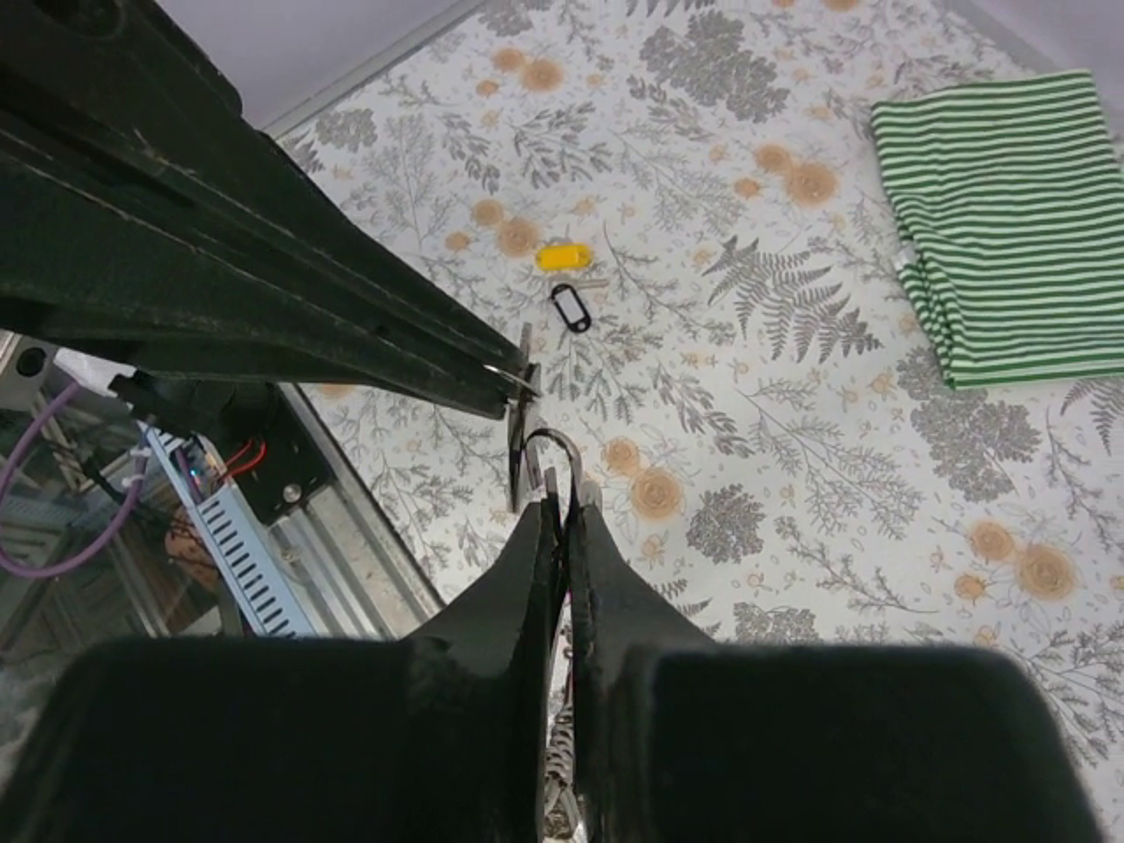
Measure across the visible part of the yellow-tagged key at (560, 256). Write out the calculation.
True span ≈ 4.8 cm
Endpoints: (536, 256), (590, 256)
Span in pixels = 590 − 536 = 54 px
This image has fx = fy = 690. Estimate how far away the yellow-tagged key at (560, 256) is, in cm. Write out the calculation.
Depth = focal length × true span ÷ span in pixels = 690 × 4.8 ÷ 54 = 61.3 cm
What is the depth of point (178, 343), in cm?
13.2
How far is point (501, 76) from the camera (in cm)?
67.3
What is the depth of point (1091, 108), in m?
0.585
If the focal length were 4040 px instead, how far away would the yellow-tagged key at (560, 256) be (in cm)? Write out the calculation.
Depth = focal length × true span ÷ span in pixels = 4040 × 4.8 ÷ 54 = 359.1 cm
